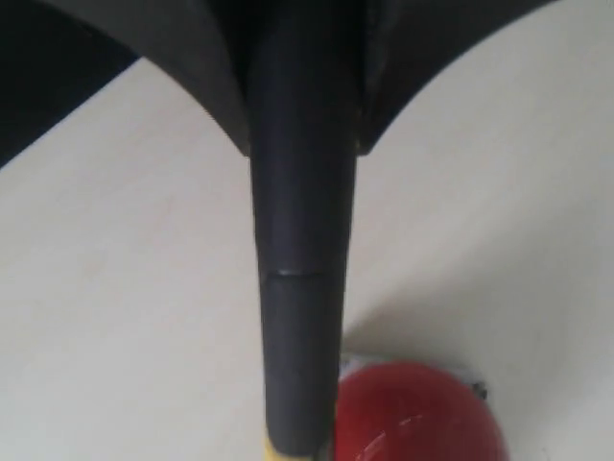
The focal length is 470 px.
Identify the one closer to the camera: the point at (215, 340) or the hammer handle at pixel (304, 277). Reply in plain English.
The closer one is the hammer handle at pixel (304, 277).
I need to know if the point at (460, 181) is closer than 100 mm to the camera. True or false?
false
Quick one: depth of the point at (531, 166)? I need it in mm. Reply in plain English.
271 mm from the camera.
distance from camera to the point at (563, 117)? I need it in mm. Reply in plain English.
Looks like 273 mm.
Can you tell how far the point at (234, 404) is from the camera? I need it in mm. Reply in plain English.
That's 264 mm.
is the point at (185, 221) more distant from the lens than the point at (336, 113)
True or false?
true
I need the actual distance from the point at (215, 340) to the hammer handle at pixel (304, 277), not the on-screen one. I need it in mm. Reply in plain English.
Roughly 188 mm.
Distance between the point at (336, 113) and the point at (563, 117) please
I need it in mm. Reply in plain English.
About 245 mm, straight-line.
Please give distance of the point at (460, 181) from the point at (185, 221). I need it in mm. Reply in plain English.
It comes to 160 mm.
